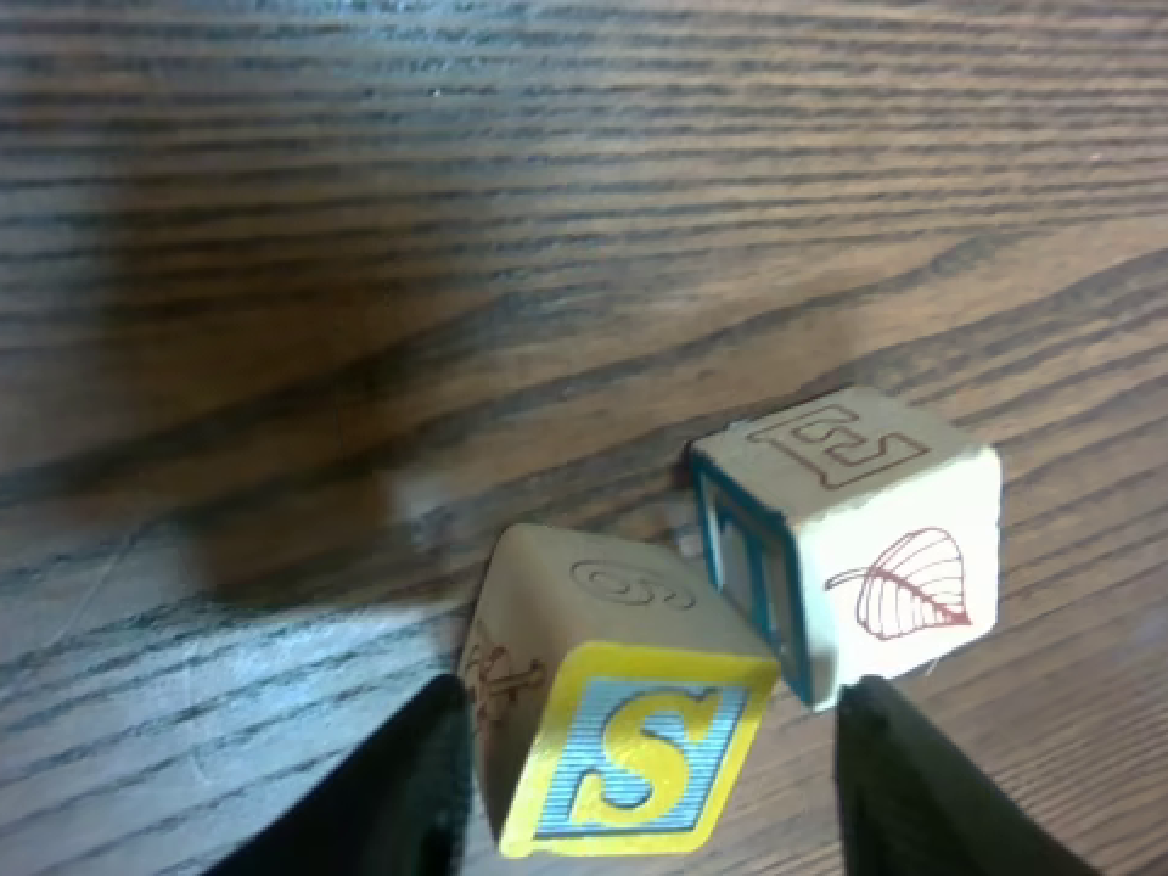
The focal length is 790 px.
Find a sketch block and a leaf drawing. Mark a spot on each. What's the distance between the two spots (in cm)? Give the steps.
Sketch block: at (848, 487), depth ≈ 9.7 cm
Leaf drawing: at (913, 580), depth ≈ 10.0 cm
Difference across the image ≈ 1.5 cm
Depth difference = 10.0 − 9.7 = 0.3 cm
Distance = √(difference across the image² + depth difference²) = √(1.5² + 0.3²) = 1.5 cm
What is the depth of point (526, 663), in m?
0.09
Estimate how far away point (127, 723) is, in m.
0.10
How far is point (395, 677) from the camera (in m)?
0.11
